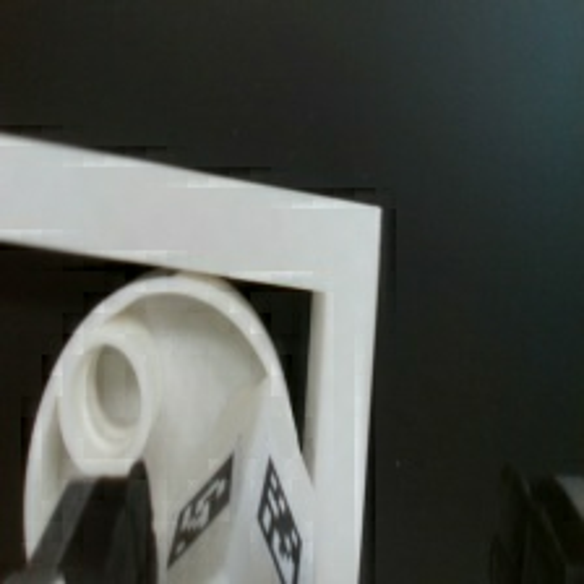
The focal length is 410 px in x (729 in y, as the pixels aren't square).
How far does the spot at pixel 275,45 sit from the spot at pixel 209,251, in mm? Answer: about 62 mm
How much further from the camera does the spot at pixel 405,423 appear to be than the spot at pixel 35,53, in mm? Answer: about 31 mm
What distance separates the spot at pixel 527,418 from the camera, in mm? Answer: about 203 mm
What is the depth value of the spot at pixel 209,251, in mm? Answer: about 149 mm
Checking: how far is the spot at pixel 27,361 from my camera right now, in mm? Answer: about 170 mm
